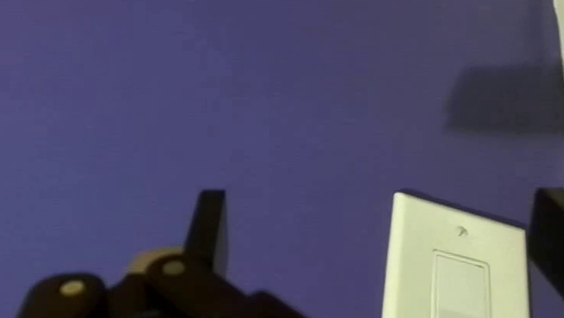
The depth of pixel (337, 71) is 34.8cm.
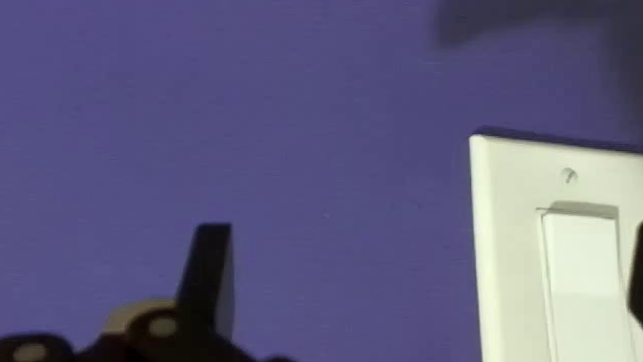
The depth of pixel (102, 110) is 26.8cm.
